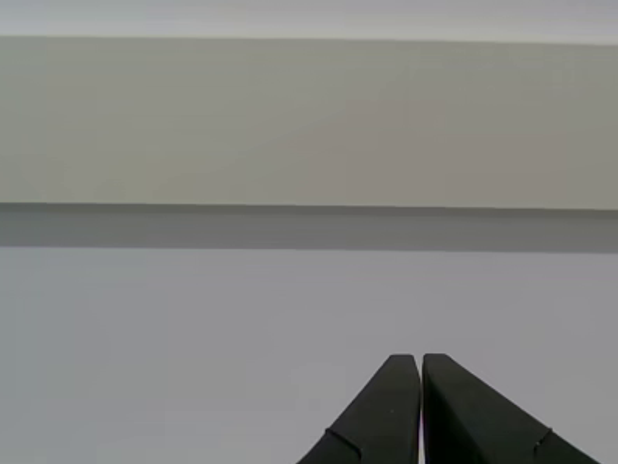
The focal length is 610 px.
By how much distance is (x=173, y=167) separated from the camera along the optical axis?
0.400 m

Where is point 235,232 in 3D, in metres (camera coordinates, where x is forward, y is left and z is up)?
(0.455, 0.053, -0.001)

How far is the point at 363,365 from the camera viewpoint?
1.524 ft

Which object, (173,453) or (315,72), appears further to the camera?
(173,453)

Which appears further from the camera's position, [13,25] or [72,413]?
[72,413]

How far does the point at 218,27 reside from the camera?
16.00 inches

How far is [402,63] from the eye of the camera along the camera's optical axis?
370mm

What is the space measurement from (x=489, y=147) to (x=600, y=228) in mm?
124

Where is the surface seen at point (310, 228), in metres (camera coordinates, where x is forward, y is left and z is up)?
(0.451, -0.002, 0.002)

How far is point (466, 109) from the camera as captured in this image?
1.220 ft

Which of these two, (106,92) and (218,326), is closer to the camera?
(106,92)

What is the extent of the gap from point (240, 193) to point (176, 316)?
12.4 cm

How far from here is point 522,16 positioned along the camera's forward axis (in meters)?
0.387

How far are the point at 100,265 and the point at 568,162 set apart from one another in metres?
0.338

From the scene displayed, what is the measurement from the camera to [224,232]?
0.455 meters

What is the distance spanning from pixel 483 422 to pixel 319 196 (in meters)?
0.330

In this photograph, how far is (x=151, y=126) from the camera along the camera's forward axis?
39.3cm

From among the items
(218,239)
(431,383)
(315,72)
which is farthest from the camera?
(218,239)

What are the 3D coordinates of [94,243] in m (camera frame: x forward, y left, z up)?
(0.463, 0.157, -0.009)

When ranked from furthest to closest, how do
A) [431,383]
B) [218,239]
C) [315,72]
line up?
[218,239] > [315,72] > [431,383]

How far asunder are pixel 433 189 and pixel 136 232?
219mm

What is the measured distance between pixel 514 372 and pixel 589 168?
0.171 metres

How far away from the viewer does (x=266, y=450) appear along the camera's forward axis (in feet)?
1.619
